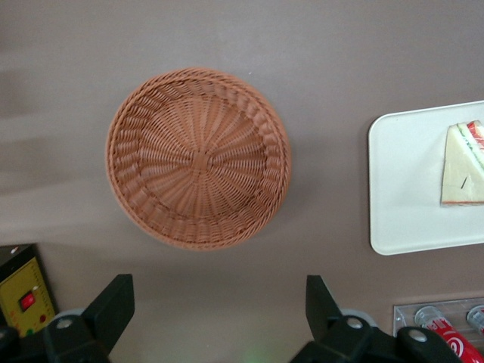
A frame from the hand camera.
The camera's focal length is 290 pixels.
Query: Up-down offset from the TCP line to the basket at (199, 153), per the wrist camera?
A) 2.0 inches up B) 2.0 inches down
Result: A)
Query: How far do the fingertips need to slide left or right to match up with the basket?
A) 2.5 inches left B) 2.5 inches right
Result: A)
